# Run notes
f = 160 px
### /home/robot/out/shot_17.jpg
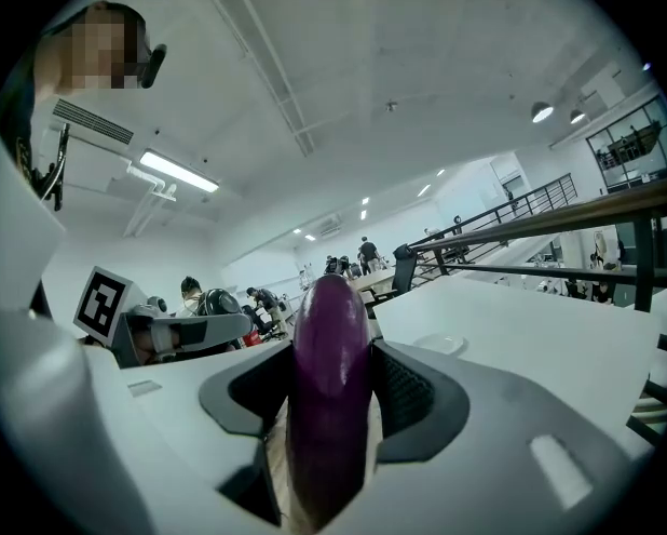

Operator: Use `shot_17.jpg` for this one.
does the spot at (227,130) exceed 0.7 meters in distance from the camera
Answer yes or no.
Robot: Yes.
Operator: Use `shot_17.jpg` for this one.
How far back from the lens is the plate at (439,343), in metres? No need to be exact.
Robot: About 0.5 meters.
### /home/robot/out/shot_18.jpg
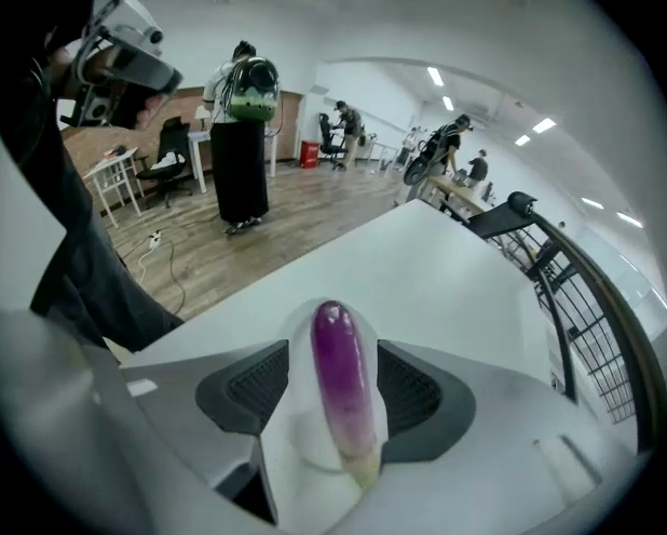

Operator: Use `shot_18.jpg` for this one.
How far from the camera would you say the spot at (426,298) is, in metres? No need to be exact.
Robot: Looks like 0.3 meters.
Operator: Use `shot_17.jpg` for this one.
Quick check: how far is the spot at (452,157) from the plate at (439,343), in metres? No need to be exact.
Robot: Roughly 3.9 meters.
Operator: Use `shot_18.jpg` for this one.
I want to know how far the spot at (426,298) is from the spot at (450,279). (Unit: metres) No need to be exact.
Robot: The distance is about 0.1 meters.
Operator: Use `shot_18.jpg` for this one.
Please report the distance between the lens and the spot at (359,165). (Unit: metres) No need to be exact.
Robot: Close to 4.1 meters.
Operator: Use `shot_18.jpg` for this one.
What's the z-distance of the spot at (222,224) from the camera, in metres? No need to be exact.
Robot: Around 1.5 meters.
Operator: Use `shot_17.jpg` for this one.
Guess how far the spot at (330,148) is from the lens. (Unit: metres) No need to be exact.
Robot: I'd say 2.7 meters.
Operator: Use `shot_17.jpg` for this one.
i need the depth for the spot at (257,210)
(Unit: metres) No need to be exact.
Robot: 3.0 meters, roughly.
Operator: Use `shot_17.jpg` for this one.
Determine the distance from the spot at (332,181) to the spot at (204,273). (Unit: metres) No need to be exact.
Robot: My estimate is 3.0 meters.
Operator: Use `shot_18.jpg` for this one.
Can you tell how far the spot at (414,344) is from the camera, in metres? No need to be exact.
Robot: It's 0.2 meters away.
